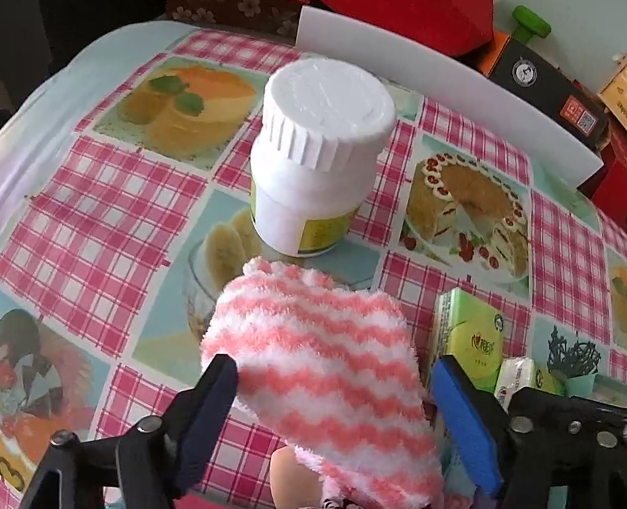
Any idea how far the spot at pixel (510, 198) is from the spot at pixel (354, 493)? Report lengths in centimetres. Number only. 25.2
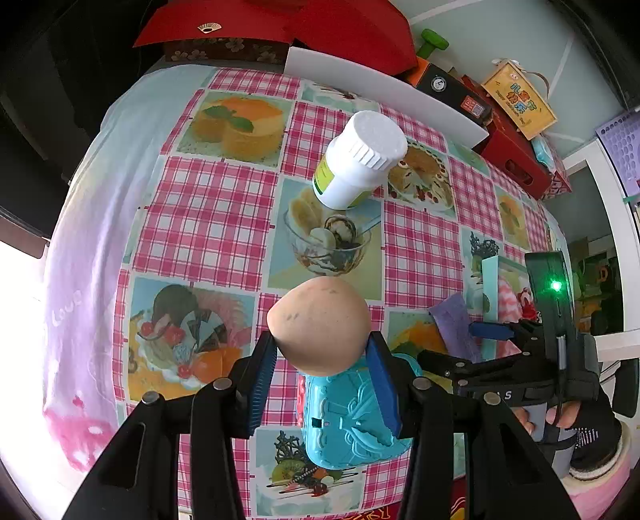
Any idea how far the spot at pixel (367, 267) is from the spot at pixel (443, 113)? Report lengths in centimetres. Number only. 34.7
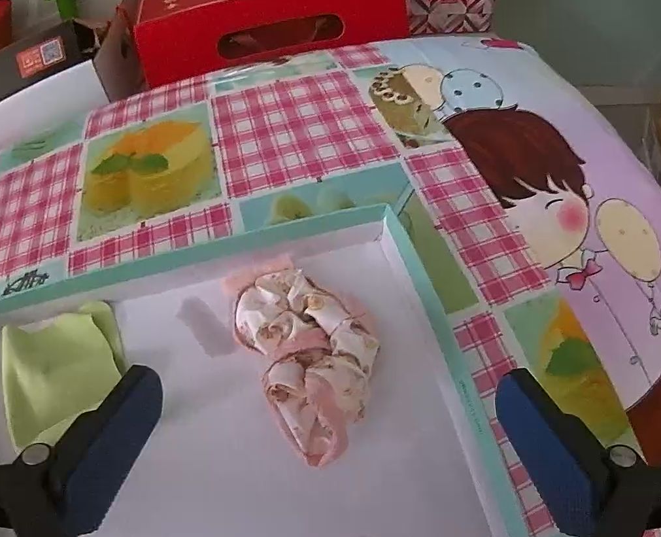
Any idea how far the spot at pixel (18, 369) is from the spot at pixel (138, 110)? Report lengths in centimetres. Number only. 24.7
